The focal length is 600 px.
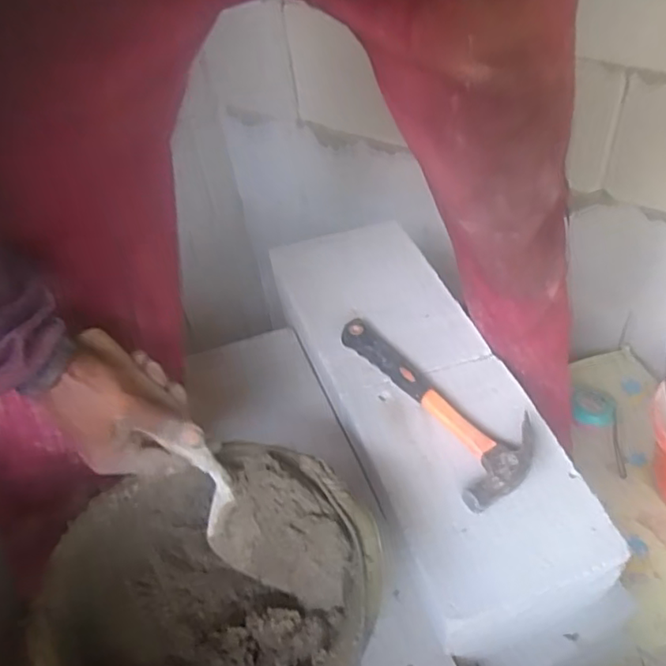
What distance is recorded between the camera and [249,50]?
1.350 meters

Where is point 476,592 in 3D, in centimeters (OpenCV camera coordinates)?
(13.2, 23.9, 50.6)

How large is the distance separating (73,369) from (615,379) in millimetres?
986

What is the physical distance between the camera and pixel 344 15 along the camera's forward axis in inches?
20.64

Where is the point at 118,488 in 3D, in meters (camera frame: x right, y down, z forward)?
(-0.175, 0.137, 0.539)

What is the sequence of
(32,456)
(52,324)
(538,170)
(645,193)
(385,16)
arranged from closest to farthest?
(52,324) < (385,16) < (538,170) < (32,456) < (645,193)

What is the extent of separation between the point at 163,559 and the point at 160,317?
239mm

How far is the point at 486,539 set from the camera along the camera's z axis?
543 millimetres

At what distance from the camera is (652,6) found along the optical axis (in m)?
0.882

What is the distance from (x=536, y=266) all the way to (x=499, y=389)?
14.5 centimetres

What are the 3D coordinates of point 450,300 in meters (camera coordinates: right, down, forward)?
(0.166, -0.039, 0.819)

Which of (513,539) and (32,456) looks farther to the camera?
(32,456)

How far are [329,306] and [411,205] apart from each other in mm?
562

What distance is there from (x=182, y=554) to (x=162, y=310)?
0.243 metres

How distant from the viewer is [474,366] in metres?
0.712

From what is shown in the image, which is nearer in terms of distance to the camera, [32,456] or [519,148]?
[519,148]

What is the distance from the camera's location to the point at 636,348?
3.822 ft

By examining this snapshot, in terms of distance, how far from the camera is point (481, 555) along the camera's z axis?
53.3 centimetres

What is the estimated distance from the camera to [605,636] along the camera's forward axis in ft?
1.934

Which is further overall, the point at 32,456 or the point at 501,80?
the point at 32,456

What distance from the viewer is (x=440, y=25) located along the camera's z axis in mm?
510

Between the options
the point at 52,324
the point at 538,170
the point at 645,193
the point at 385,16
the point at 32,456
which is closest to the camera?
the point at 52,324

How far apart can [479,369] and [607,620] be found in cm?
33.2
